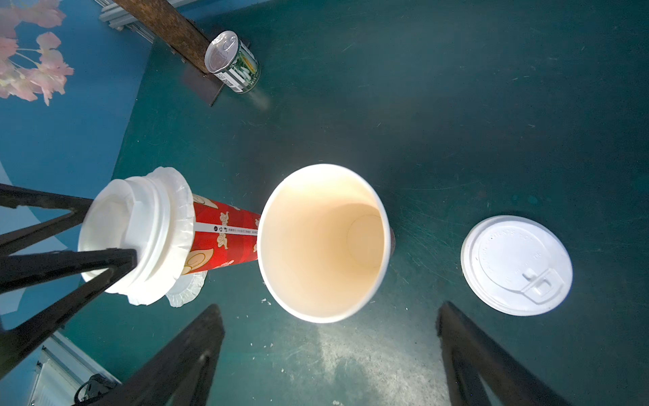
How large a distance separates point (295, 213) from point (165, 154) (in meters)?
0.463

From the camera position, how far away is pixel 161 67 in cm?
58.0

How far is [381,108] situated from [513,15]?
19.1 cm

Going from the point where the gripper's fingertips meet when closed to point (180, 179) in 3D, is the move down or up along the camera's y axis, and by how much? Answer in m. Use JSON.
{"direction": "up", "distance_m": 0.061}

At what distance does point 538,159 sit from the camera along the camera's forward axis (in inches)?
9.77

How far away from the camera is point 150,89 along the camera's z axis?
0.578 meters

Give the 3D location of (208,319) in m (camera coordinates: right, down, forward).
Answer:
(-0.045, 0.046, 0.088)

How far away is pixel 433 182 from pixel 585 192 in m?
0.139

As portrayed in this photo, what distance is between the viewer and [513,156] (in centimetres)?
25.7

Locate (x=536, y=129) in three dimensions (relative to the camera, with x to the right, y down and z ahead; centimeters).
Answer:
(23.8, -6.4, 25.4)

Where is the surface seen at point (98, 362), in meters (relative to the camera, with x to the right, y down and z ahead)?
(-0.436, 0.309, 0.439)

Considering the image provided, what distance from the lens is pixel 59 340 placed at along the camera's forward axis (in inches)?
19.46

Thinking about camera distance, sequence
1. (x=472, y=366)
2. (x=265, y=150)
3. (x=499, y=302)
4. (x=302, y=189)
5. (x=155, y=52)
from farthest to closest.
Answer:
(x=155, y=52) > (x=265, y=150) > (x=499, y=302) > (x=302, y=189) > (x=472, y=366)

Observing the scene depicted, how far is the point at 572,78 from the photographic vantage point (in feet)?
0.824

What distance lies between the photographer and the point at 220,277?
14.64 inches

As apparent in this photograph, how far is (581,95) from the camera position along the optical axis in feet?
0.804

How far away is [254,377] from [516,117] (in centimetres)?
45.6

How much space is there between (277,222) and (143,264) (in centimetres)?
11.3

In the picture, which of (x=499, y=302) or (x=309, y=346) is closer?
(x=499, y=302)

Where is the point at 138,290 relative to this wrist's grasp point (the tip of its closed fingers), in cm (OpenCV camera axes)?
(-15.5, 2.6, 9.3)

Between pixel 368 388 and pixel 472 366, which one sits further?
pixel 368 388

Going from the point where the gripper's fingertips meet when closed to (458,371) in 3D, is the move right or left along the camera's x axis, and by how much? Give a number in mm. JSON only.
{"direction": "right", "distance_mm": 49}

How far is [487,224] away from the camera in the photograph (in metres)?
0.245

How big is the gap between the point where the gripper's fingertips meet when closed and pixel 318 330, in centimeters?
23.4

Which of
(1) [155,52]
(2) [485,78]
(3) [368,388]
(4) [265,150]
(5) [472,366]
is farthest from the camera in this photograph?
(1) [155,52]

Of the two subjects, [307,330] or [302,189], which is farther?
[307,330]

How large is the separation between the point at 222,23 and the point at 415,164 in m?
0.528
